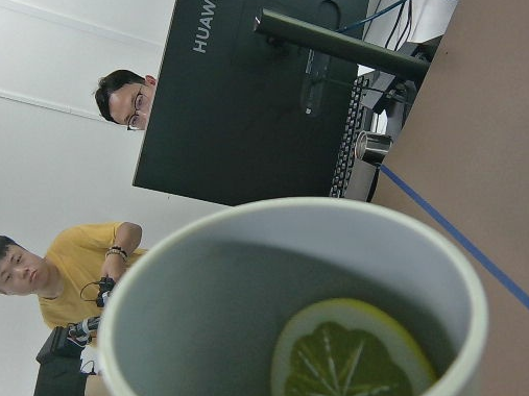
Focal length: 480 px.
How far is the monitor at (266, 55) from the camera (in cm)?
80.4
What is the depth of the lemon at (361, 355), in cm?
14.0
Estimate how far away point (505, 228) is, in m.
0.49
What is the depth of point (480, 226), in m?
0.52
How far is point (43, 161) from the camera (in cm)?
243.6
